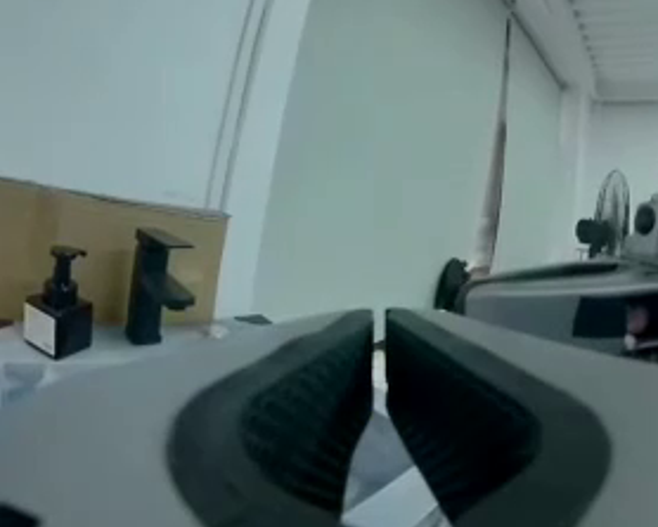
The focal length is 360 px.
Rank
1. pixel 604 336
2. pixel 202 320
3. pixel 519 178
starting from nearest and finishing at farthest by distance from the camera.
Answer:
pixel 604 336 → pixel 202 320 → pixel 519 178

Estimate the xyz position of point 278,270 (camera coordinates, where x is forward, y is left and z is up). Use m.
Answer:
(1.051, 0.144, -0.022)

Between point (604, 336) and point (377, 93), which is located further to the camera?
point (377, 93)

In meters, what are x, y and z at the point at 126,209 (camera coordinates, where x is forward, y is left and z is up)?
(0.555, 0.331, 0.071)

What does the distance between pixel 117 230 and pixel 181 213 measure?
11.1 cm

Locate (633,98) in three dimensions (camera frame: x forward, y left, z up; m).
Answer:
(2.768, -3.337, 1.557)

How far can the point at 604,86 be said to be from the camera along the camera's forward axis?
2.958m

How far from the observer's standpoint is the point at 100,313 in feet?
1.849

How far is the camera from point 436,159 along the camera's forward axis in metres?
1.516

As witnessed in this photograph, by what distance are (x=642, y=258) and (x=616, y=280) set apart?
0.049 m

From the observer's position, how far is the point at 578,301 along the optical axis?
0.433 feet

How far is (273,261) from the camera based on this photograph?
1.030 metres

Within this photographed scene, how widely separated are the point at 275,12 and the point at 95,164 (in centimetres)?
45.5

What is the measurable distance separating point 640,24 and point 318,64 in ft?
9.879

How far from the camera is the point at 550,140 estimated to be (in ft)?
8.999

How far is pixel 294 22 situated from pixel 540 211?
9.617 feet

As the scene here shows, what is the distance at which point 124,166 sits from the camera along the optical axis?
0.553 meters

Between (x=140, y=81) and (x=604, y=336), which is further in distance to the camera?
(x=140, y=81)

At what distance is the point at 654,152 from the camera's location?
9.097ft

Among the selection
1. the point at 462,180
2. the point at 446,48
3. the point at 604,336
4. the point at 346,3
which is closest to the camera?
the point at 604,336

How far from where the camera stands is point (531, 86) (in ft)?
7.281

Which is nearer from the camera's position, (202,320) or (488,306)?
(488,306)

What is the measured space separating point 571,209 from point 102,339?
12.158 feet
